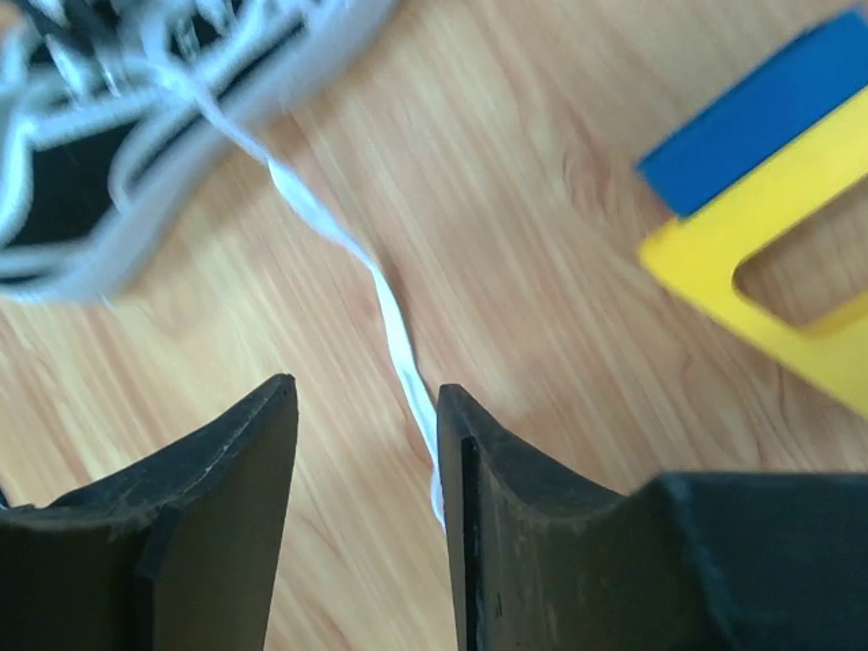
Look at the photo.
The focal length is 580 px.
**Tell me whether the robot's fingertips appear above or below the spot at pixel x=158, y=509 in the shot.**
above

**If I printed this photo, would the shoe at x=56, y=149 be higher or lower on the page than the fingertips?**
higher

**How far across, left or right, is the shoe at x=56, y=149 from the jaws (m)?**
0.108 m to the left

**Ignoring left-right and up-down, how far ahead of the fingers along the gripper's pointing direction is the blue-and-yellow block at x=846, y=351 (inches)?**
0.9 in

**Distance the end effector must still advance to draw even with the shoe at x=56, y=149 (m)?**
0.090 m

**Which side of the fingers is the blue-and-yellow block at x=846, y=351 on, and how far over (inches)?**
5.6 in to the right

